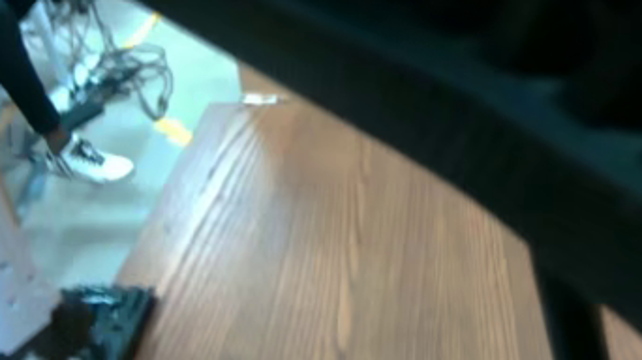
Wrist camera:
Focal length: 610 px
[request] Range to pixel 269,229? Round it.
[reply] 74cm
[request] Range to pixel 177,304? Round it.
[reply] 65cm
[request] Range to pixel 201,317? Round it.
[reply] 64cm
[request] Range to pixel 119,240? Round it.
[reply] 205cm
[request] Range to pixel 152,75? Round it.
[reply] 296cm
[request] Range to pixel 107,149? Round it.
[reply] 250cm
